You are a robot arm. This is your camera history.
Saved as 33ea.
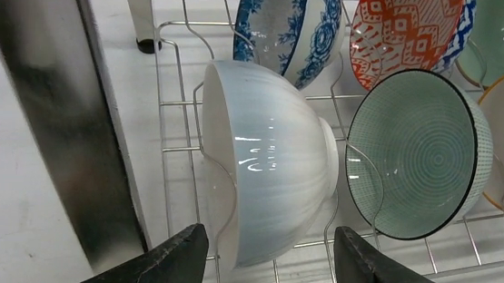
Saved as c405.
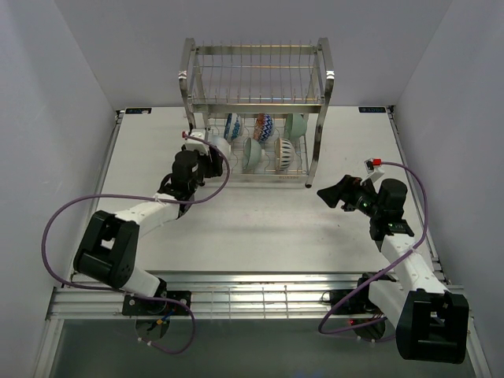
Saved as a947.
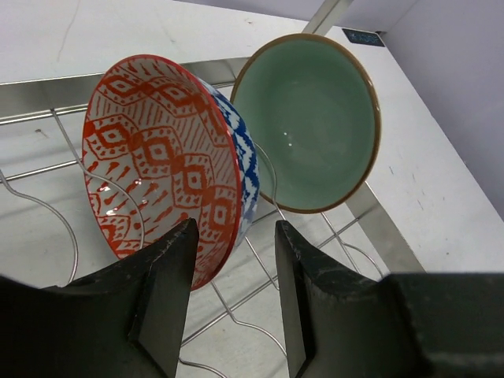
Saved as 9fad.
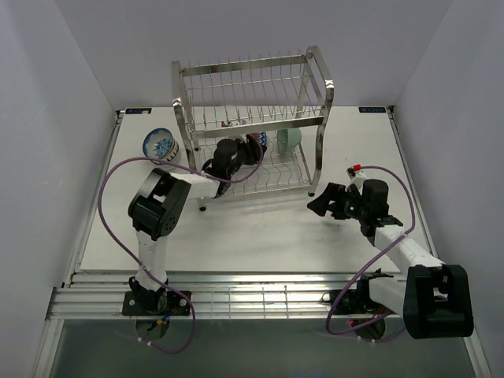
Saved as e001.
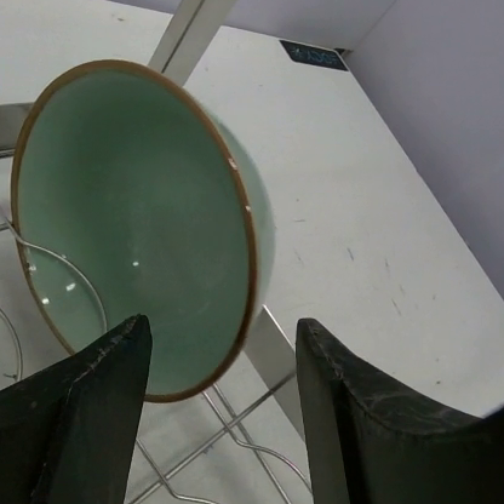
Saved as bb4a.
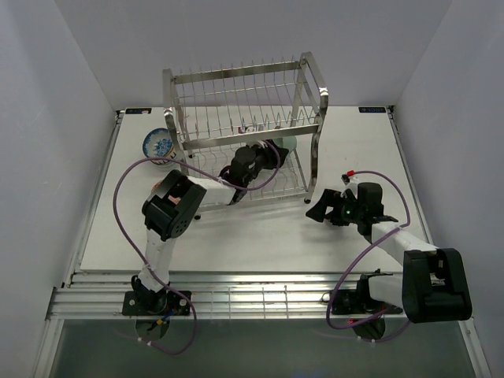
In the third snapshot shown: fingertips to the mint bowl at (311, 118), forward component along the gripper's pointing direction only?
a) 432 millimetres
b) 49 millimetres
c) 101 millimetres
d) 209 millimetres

c)

